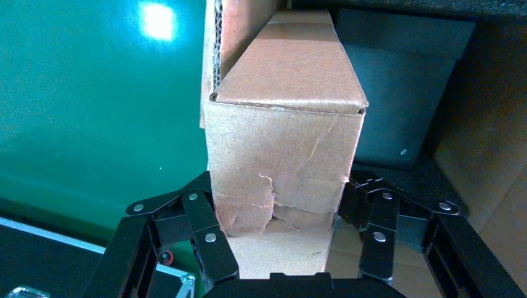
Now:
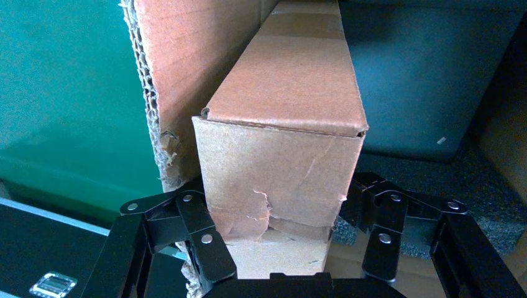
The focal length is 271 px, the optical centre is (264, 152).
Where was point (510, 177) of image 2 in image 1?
[455, 182]
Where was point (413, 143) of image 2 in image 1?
[381, 154]
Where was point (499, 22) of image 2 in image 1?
[441, 64]
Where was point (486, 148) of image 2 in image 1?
[439, 159]
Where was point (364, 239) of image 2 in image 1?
[342, 233]
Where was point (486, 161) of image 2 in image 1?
[438, 170]
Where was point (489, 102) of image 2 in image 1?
[440, 122]
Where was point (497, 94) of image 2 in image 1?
[445, 116]
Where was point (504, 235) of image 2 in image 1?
hidden
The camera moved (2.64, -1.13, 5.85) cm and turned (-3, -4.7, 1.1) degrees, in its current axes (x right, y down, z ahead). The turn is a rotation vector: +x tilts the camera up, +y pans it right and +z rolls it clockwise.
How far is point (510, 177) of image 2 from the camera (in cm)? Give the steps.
Match in image 1: (455, 182)
Lens distortion: small
Corrected for the turn = (455, 182) rotated by (3, 4.7, -1.1) degrees = (490, 165)
Shift in x = 490 − 510 = -20 px
Pixels from centre = 490 − 264 = 226 px
Depth = (focal length × move right − pixels from centre × move ahead) / shift = (271 × 2.64 − 226 × 5.85) / (-20) = (715.44 − 1322.1) / (-20) = -606.66 / (-20) = 30.3 cm
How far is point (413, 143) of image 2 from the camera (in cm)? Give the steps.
Match in image 1: (381, 154)
Lens distortion: small
Corrected for the turn = (381, 154) rotated by (3, 4.7, -1.1) degrees = (408, 137)
Shift in y = 137 − 143 = -6 px, too small to triangulate
Depth by eye ≈ 32.4 cm
